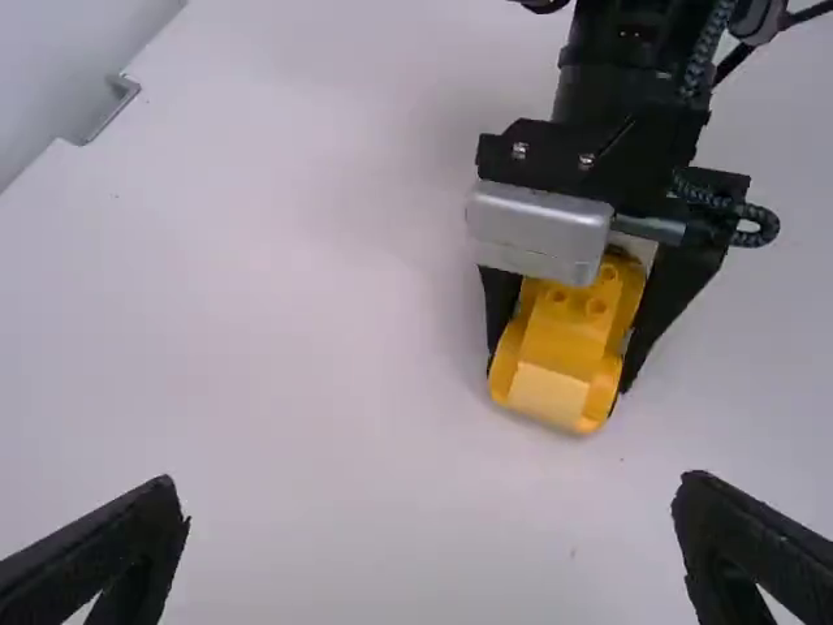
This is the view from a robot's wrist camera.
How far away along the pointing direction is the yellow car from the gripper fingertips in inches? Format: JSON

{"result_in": 4.8}

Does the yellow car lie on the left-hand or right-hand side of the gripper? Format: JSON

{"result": "right"}

